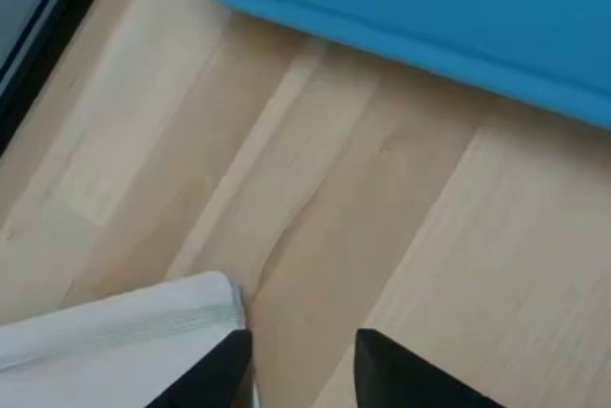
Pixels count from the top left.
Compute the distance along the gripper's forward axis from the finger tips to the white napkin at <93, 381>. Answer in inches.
approximately 4.8 in
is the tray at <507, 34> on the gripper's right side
yes
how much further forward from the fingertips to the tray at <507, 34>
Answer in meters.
approximately 0.144 m
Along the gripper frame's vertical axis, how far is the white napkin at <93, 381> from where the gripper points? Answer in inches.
down: 3.3 in
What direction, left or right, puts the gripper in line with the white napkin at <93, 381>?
left
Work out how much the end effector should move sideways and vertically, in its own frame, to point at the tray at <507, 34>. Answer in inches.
right: 3.8 in, up: 2.8 in
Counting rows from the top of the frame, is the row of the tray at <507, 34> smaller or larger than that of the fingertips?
smaller
